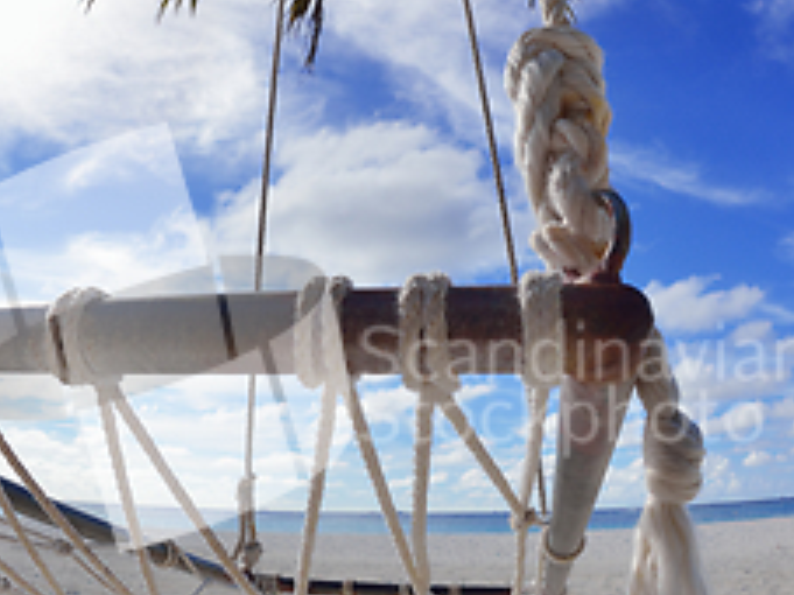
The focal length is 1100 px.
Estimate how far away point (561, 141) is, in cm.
58.8
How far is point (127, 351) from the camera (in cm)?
56.3
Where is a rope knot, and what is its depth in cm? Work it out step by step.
Position in the image: (424, 337)
Opposite edges: (421, 274), (431, 400)
Apparent size = √((431 − 421)² + (400 − 274)²) = 126 px
Actual size ≈ 6.0 cm
Depth = focal length × actual size ÷ apparent size = 1100 × 6.0 ÷ 126 = 52.4 cm
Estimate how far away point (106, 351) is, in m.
0.568
